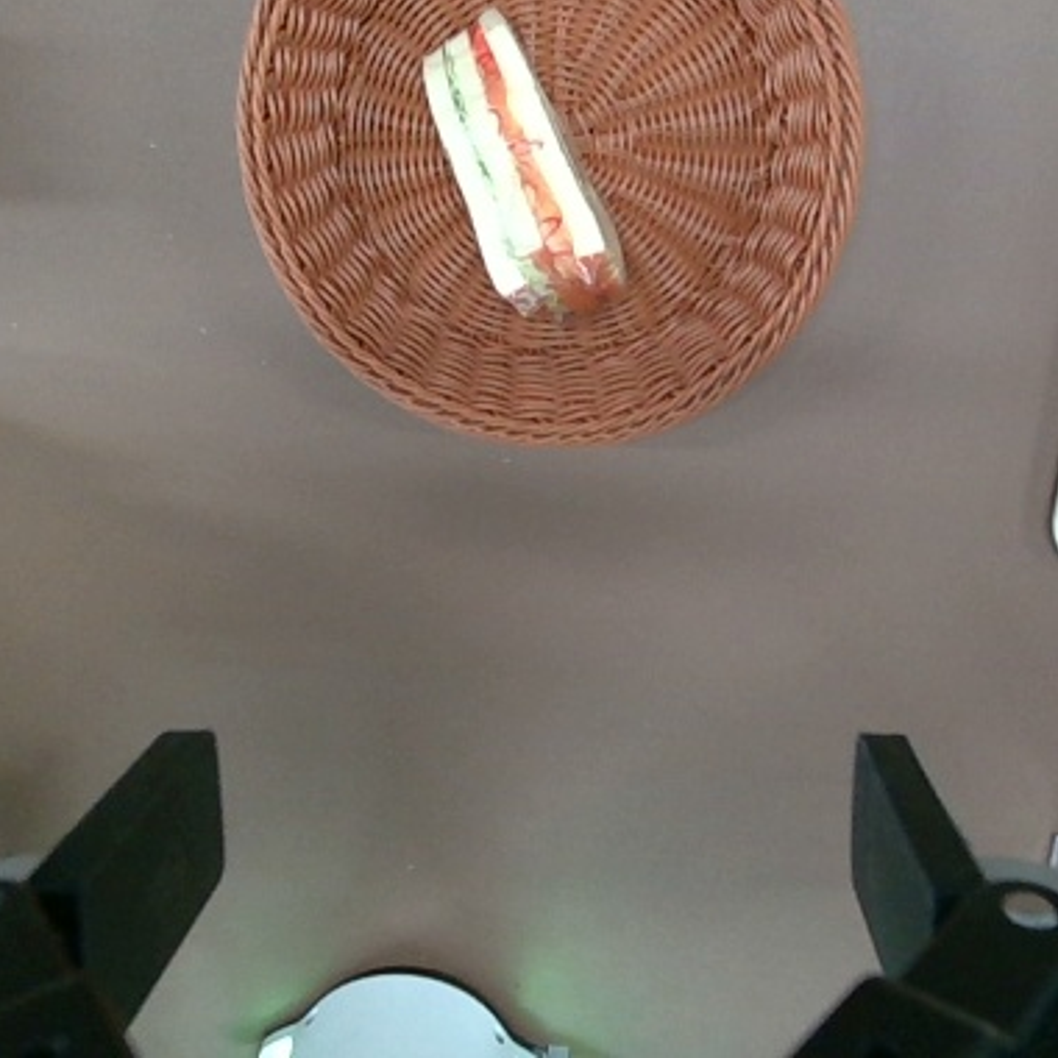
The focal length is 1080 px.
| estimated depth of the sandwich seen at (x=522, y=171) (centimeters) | 46.9 |
